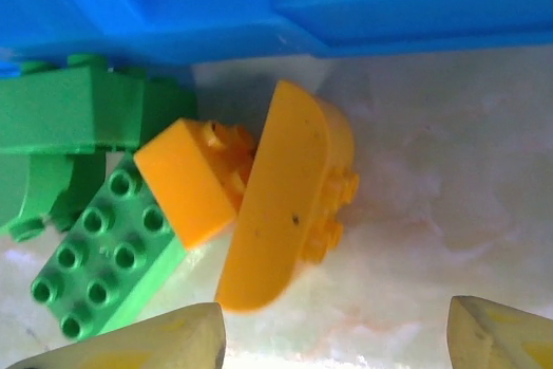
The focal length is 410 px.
To make the orange rounded brick @ (287, 209) bump the green studded brick @ (99, 263) by a sideways shove, should the shove go rightward or leftward, as the camera sees it? -> Leftward
Exchanging the orange rounded brick @ (287, 209) with the green studded brick @ (99, 263), does the orange rounded brick @ (287, 209) travel toward the image's right or left side? -> Left
